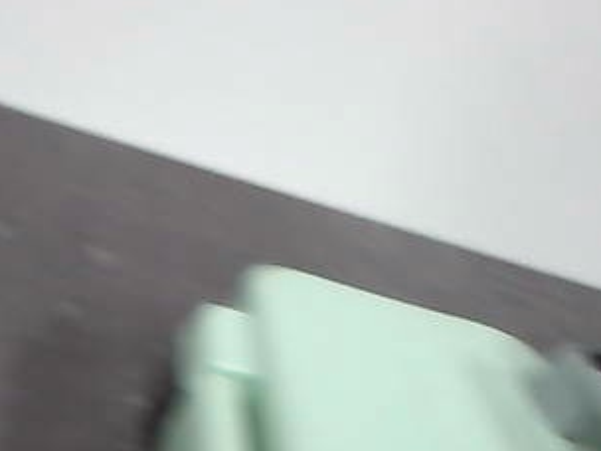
<question>Which is at less depth: the spot at (149, 337) or the spot at (48, 388)?</question>
<answer>the spot at (48, 388)</answer>
<question>Of the spot at (38, 202) and the spot at (218, 347), which one is farther from the camera?</question>
<answer>the spot at (38, 202)</answer>
<question>Compute the depth of the spot at (149, 192) in camera coordinates. Roughly is fine.</question>
<answer>659 millimeters</answer>
<question>Compare the depth of the spot at (445, 345) and the spot at (368, 388); which is closer to the camera?</question>
<answer>the spot at (368, 388)</answer>
<question>Find the real distance, not the image one, between the spot at (218, 347) and the spot at (149, 192). Roughly is fine.</question>
<answer>303 millimeters</answer>
<question>Q: distance between the spot at (48, 388) and the spot at (38, 202)? Roughly is fine.</question>
<answer>189 millimeters</answer>
